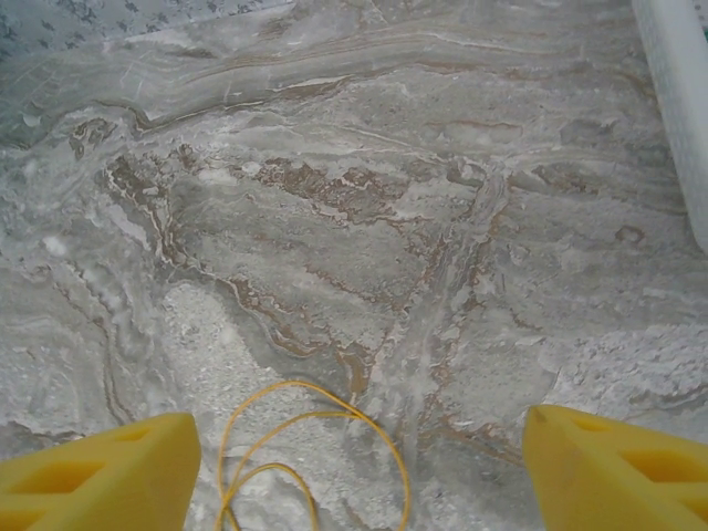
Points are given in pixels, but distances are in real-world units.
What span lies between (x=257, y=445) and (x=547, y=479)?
20.7 centimetres

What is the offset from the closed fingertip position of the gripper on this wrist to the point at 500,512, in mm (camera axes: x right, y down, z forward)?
(71, 87, 118)

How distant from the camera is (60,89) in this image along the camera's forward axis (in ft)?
1.513

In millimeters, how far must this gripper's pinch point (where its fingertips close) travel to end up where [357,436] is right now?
162

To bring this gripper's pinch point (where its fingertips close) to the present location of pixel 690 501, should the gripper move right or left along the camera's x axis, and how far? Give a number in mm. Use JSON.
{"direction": "right", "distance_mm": 44}

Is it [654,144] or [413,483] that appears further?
[654,144]

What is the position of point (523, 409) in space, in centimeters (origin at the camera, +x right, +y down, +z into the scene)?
(8.9, 7.6, 22.7)

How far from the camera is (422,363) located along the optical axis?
0.821 feet

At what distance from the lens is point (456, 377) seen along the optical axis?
24.2 centimetres

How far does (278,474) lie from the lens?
9.70 inches

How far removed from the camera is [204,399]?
27.7 cm

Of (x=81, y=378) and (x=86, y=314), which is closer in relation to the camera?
(x=81, y=378)

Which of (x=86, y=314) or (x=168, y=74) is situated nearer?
(x=86, y=314)

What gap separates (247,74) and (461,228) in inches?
9.90

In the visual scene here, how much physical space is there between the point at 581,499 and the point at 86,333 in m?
0.347

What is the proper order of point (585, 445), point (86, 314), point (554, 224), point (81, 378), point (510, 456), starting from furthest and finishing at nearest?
point (86, 314) > point (81, 378) > point (554, 224) > point (510, 456) > point (585, 445)

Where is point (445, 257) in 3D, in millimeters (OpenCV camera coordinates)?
(56, -6, 272)

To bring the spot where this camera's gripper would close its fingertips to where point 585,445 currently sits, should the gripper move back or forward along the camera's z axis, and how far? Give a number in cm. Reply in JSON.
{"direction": "back", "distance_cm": 2.2}

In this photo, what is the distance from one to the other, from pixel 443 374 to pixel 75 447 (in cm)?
19.9

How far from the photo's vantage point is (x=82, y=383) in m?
0.306

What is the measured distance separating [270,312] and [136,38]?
373mm

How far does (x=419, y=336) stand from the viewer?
256 mm

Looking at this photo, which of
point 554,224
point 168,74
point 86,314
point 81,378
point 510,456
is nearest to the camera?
point 510,456

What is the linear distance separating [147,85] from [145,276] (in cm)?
21.3

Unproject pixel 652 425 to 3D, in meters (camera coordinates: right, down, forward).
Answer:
(0.145, 0.078, 0.210)

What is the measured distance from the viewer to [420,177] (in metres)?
0.299

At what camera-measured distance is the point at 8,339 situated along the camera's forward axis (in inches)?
13.39
